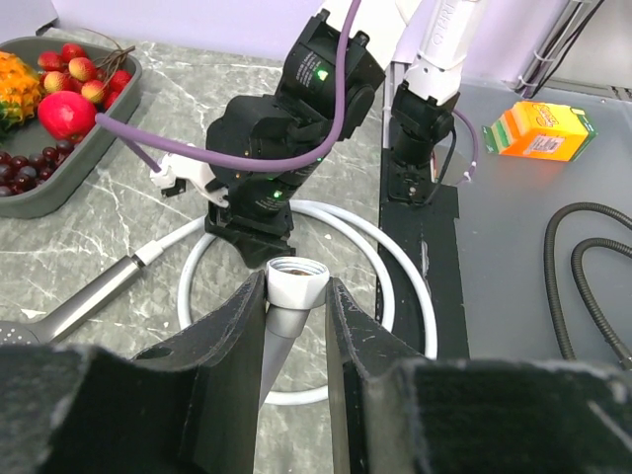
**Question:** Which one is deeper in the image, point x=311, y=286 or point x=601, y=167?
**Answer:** point x=601, y=167

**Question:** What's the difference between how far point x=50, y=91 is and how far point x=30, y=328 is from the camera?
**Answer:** 17.2 cm

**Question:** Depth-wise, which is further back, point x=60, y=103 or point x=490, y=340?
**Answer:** point x=60, y=103

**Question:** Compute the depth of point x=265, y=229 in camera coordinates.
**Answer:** 43.2 cm

